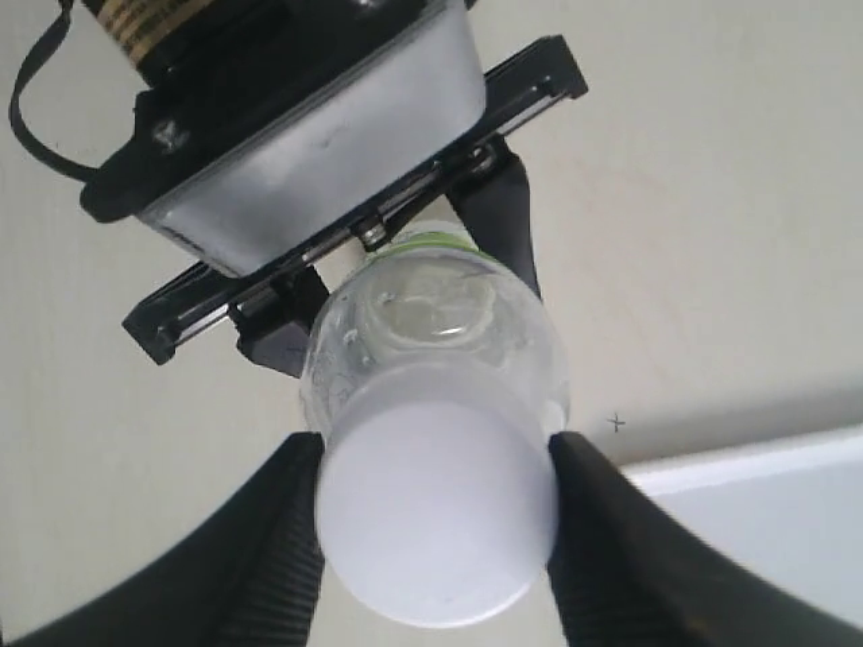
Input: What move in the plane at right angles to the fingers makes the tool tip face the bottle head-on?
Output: Left by 0.1 cm; up by 2.3 cm.
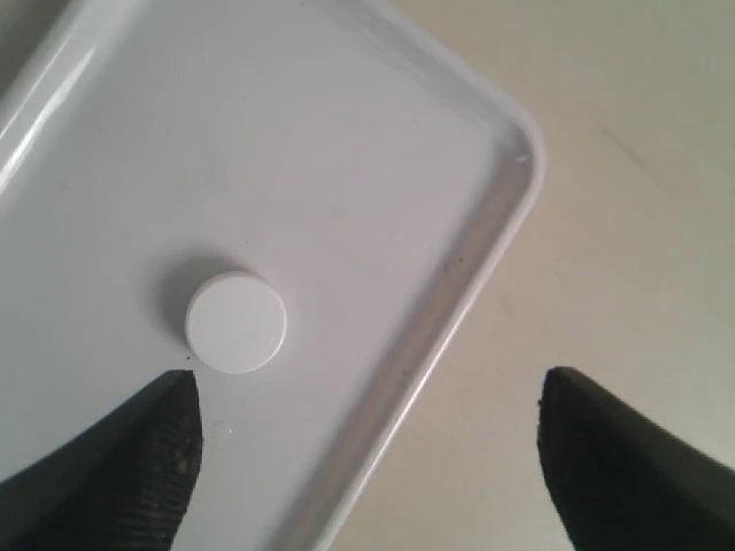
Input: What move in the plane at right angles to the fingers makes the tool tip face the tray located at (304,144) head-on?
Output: Left by 2.6 cm; up by 3.3 cm.
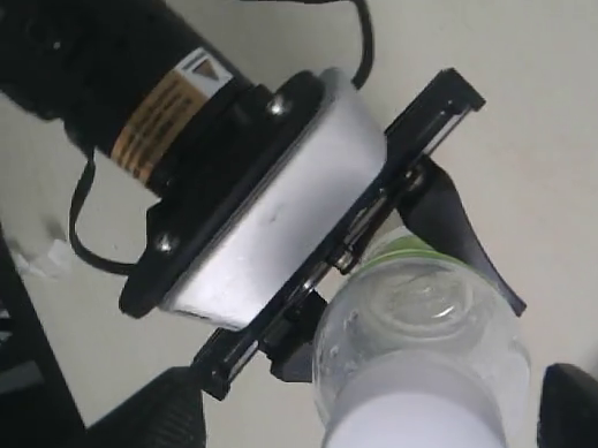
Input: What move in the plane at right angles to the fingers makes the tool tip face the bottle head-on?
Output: Right by 1.0 cm; up by 0.6 cm.
